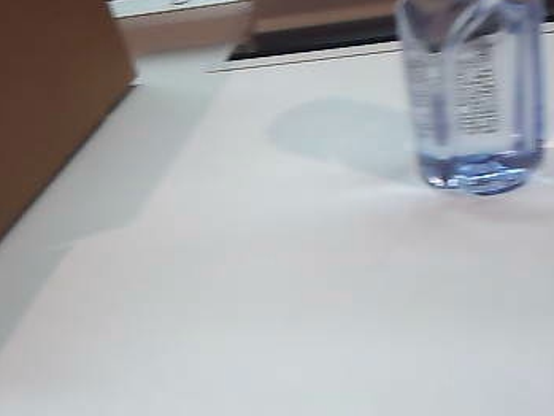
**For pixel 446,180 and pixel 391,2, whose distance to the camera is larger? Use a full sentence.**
Of pixel 446,180 and pixel 391,2, the more remote from the camera is pixel 391,2.

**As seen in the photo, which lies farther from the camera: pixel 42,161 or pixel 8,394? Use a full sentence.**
As for pixel 42,161 and pixel 8,394, the farther away is pixel 42,161.

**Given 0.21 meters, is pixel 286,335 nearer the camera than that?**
no

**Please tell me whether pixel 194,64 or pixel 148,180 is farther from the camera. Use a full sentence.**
Between pixel 194,64 and pixel 148,180, the object deeper in the scene is pixel 194,64.

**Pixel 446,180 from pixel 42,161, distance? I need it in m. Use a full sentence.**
distance from pixel 446,180 to pixel 42,161 is roughly 0.251 meters

